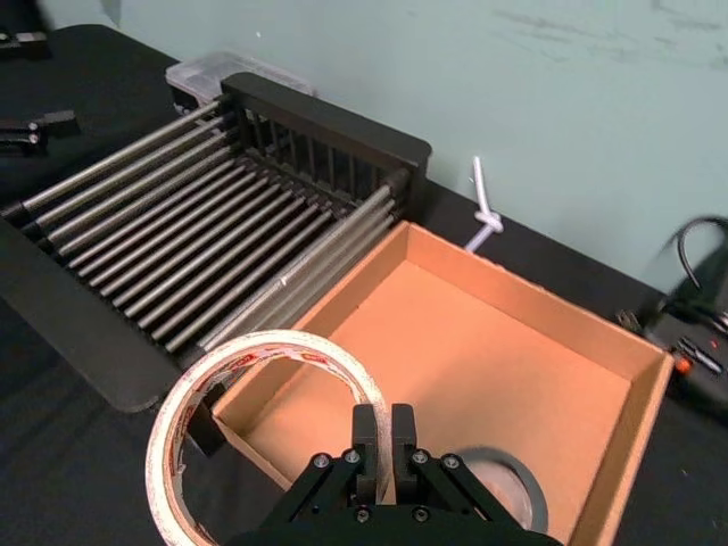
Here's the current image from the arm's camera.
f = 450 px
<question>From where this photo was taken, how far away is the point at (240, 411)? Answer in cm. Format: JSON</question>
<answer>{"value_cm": 26.7}</answer>
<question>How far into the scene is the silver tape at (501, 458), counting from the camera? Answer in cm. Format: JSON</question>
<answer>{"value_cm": 24.4}</answer>
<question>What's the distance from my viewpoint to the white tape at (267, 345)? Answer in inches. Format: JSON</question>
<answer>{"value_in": 7.6}</answer>
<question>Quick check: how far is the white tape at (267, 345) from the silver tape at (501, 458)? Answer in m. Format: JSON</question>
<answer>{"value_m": 0.145}</answer>
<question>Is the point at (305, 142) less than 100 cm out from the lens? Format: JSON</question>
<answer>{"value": true}</answer>
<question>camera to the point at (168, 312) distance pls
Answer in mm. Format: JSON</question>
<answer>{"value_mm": 335}</answer>
